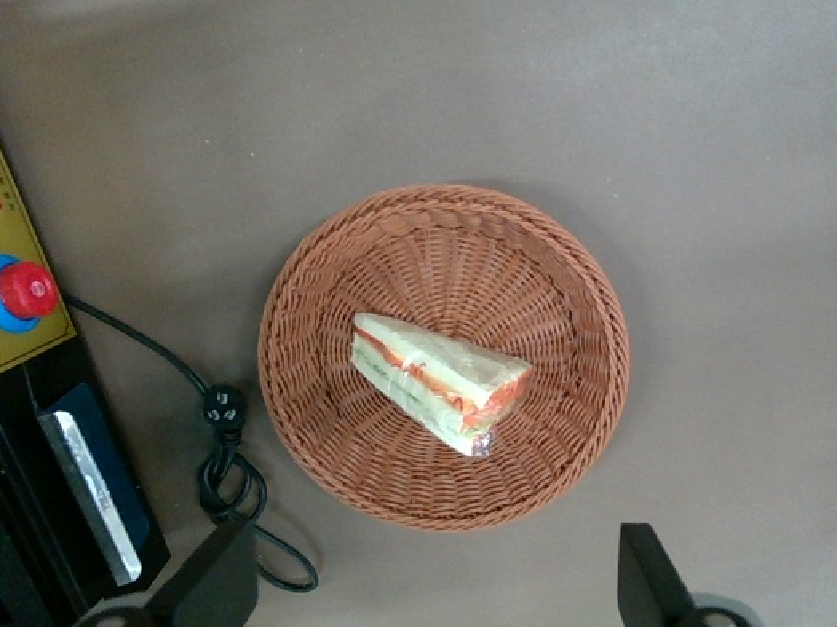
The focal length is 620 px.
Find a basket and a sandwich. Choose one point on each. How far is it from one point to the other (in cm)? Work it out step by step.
Basket: pixel (564, 270), depth ≈ 48.4 cm
Sandwich: pixel (438, 375), depth ≈ 44.6 cm
Difference across the image ≈ 12.4 cm
Depth difference = 48.4 - 44.6 = 3.8 cm
Distance = sqrt(difference across the image^2 + depth difference^2) = sqrt(12.4^2 + 3.8^2) = 13.0 cm
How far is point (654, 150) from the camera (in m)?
0.50
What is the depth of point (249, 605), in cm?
14.3
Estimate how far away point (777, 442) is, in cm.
58.1
